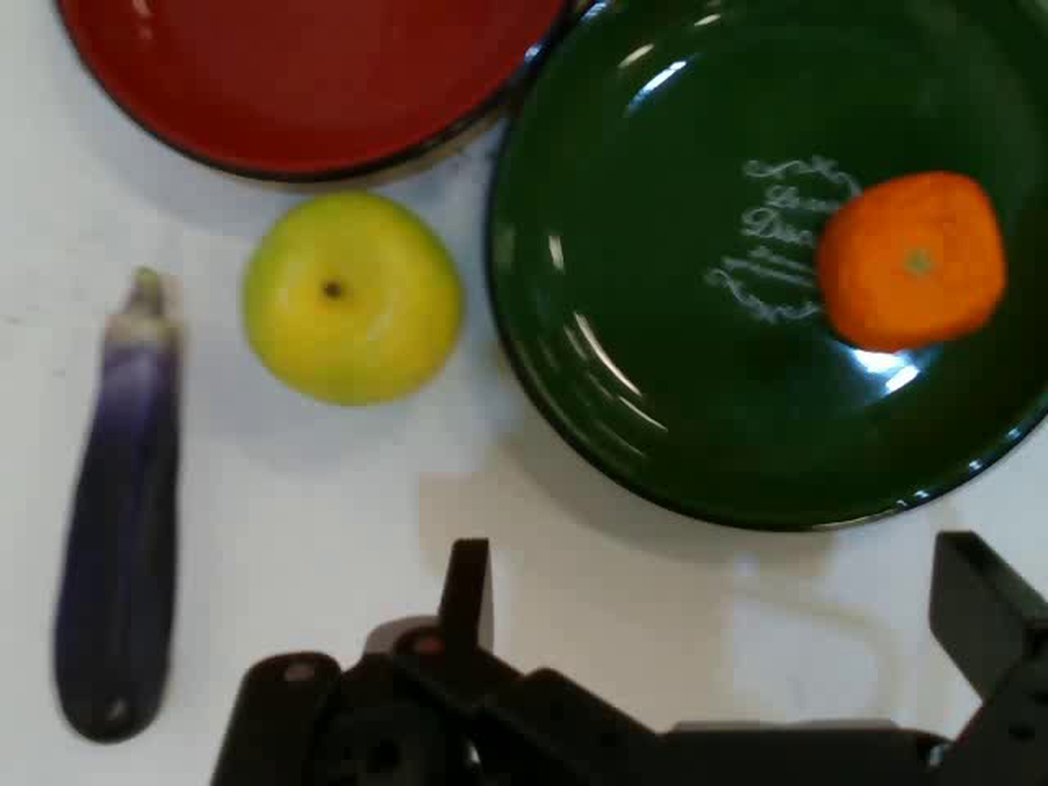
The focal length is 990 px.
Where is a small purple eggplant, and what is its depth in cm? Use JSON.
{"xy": [120, 526], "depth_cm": 43.6}
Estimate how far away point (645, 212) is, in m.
0.400
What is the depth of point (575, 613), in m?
0.413
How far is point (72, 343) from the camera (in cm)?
45.9
